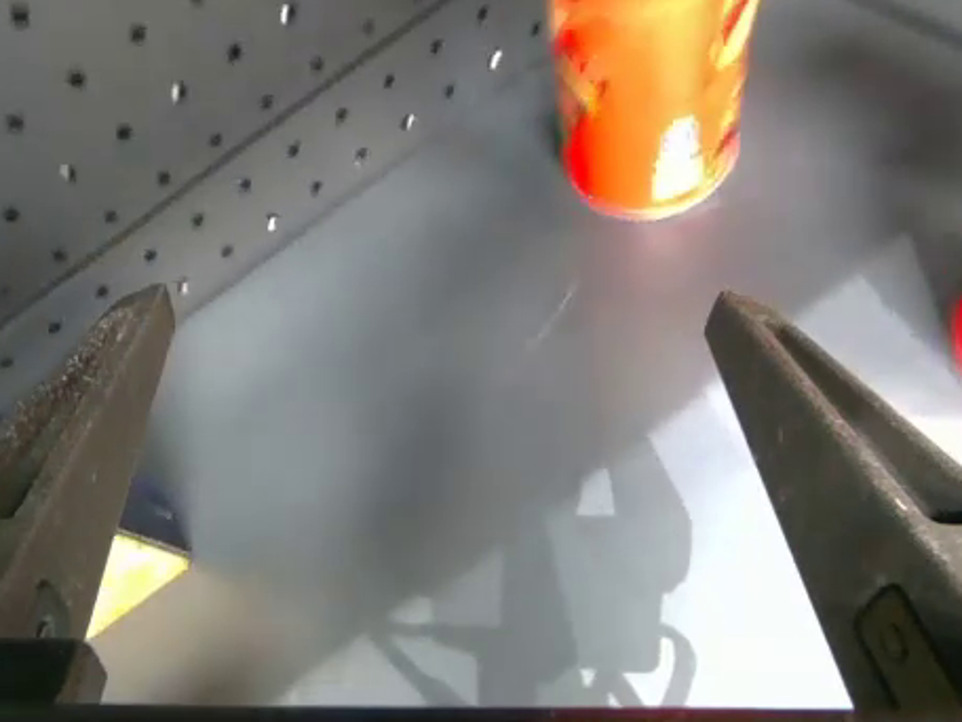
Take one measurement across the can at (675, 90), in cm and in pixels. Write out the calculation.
Physical span ≈ 6.0 cm
Opposite edges: (560, 90), (741, 90)
Span in the image = 741 - 560 = 181 px
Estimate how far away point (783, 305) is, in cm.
23.6
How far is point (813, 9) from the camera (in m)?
0.29
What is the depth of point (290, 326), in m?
0.30
